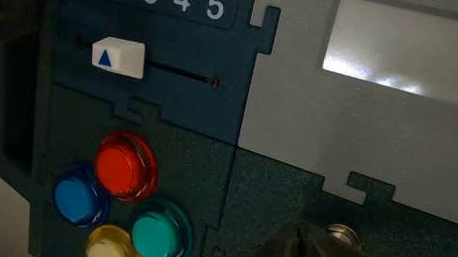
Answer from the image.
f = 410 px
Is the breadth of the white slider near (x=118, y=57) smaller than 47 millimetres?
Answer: yes
